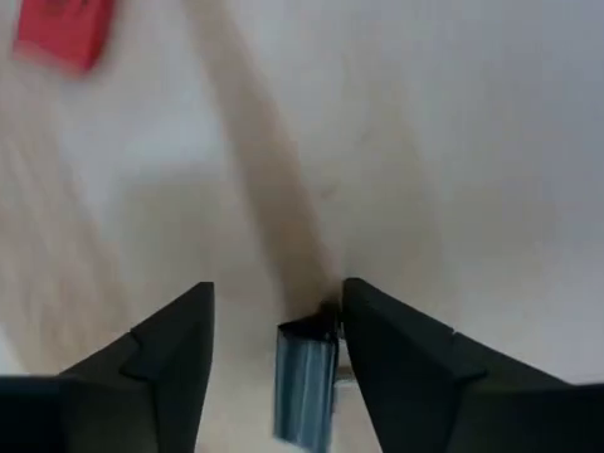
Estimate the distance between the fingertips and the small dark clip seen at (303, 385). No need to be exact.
It measures 2cm.

